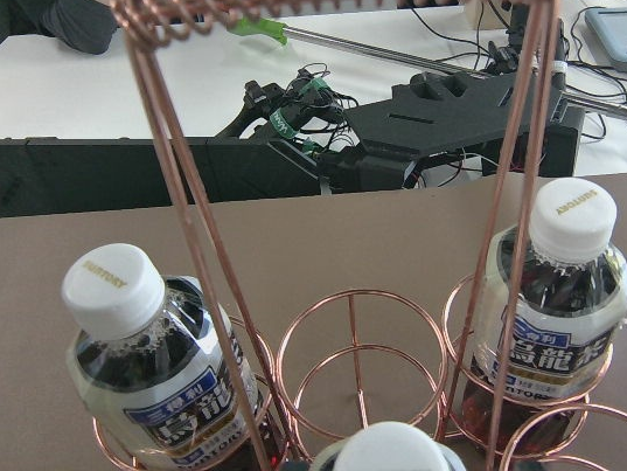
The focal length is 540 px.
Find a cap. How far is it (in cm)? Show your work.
Pixel: (113, 286)
Endpoints: (89, 253), (138, 330)
Apparent size = sqrt((138 - 89)^2 + (330 - 253)^2) = 91 px
Physical size: about 3.2 cm
Distance from the camera = focal length * physical size / apparent size = 540 * 3.2 / 91 = 19.0 cm
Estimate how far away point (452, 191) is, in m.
0.534
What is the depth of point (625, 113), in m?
0.725
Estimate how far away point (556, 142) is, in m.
0.597
